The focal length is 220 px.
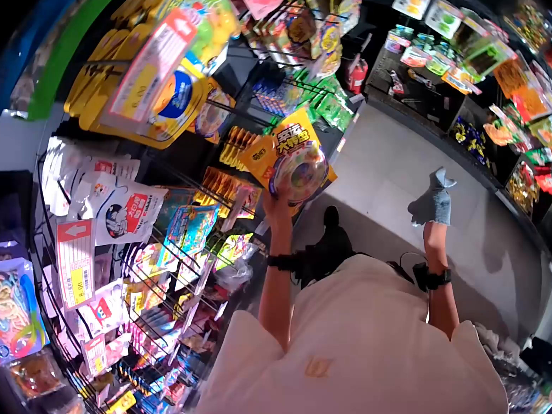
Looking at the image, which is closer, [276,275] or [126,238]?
[126,238]

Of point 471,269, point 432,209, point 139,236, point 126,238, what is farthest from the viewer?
point 471,269

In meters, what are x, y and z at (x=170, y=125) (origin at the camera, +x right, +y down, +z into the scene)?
(-0.198, -0.156, 0.357)

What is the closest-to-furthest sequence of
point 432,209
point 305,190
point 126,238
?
1. point 126,238
2. point 432,209
3. point 305,190

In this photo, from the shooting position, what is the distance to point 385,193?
4.506 feet

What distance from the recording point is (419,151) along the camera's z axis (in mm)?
1214

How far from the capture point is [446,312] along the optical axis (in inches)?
12.23

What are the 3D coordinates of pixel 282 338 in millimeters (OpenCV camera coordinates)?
(10, 277, 402)

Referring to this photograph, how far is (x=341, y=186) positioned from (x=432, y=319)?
1101 mm

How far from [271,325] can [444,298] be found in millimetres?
375

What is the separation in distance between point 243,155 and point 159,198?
196 mm

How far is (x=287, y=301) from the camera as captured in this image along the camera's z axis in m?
0.462

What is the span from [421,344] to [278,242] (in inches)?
14.35

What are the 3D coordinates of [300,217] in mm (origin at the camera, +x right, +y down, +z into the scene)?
(150, 61, 1316)

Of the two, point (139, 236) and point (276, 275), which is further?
point (276, 275)

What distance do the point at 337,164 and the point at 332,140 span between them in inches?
6.59

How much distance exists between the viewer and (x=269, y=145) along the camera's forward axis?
457mm

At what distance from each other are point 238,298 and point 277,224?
1.107 m

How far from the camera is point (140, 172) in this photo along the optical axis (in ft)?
1.790

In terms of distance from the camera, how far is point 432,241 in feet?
1.167

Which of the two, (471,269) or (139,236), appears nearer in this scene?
(139,236)

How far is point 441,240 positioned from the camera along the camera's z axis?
35.0 centimetres

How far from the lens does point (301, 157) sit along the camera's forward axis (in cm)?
50.6
